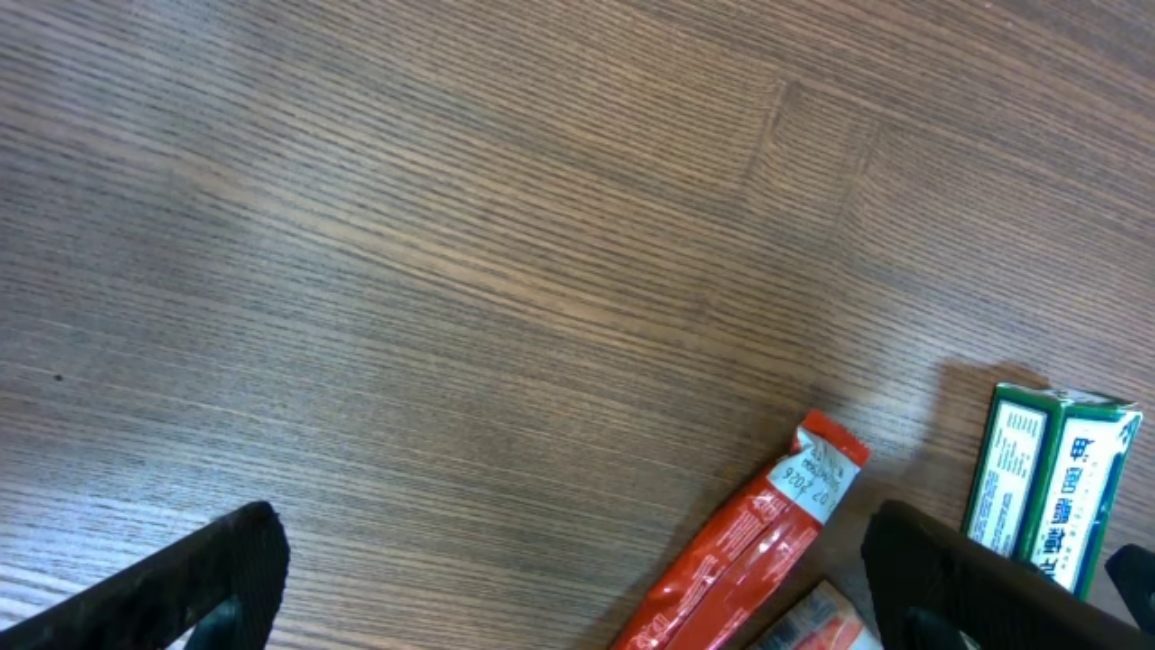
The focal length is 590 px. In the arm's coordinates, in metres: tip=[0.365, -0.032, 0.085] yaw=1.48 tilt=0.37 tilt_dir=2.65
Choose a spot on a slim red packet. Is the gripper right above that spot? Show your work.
Slim red packet: at (724, 576)
Where the gripper would land: (533, 393)
Error right in the image ≈ 0.063 m
Error up in the image ≈ -0.064 m
Image right, in the arm's axes = (cos(yaw), sin(yaw)) = (cos(1.48), sin(1.48)) = (0.091, 0.996)
Image up, in the arm's axes = (-sin(yaw), cos(yaw)) = (-0.996, 0.091)
Move = error right × image right + error up × image up = 0.063 × (0.091, 0.996) + (-0.064) × (-0.996, 0.091) = (0.069, 0.057) m
Goal = tip + move = (0.365, -0.032) + (0.069, 0.057) = (0.434, 0.025) m
Distance to move = √(0.069² + 0.057²) = 0.089 m
Lined up (within 0.02 m)? 0.089 ≥ 0.02, so no
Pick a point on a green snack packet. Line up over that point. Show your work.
Green snack packet: at (1060, 432)
Where the gripper would land: (533, 393)
Error right in the image ≈ 0.173 m
Error up in the image ≈ -0.012 m
Image right, in the arm's axes = (cos(yaw), sin(yaw)) = (cos(1.48), sin(1.48)) = (0.091, 0.996)
Image up, in the arm's axes = (-sin(yaw), cos(yaw)) = (-0.996, 0.091)
Move = error right × image right + error up × image up = 0.173 × (0.091, 0.996) + (-0.012) × (-0.996, 0.091) = (0.028, 0.171) m
Goal = tip + move = (0.365, -0.032) + (0.028, 0.171) = (0.393, 0.139) m
Distance to move = √(0.028² + 0.171²) = 0.173 m
Lined up before moving (within 0.02 m)? 0.173 ≥ 0.02, so no
